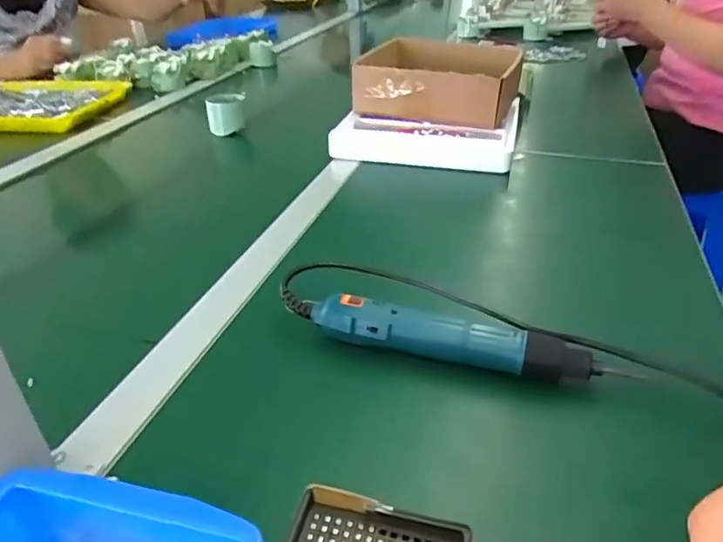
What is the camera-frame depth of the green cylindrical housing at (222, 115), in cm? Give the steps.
Edge pixels: (224, 93), (224, 136)
Actual size across the view ≈ 7.2 cm
Size in pixels = 136 - 93 = 43 px
Focal length ≈ 560 px
Distance from the camera = focal length × actual size / size in pixels = 560 × 7.2 / 43 = 93.8 cm
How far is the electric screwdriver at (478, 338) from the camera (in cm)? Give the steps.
Edge pixels: (286, 306), (629, 375)
Actual size across the view ≈ 26.5 cm
Size in pixels = √((629 - 286)² + (375 - 306)²) = 350 px
Distance from the camera = focal length × actual size / size in pixels = 560 × 26.5 / 350 = 42.4 cm
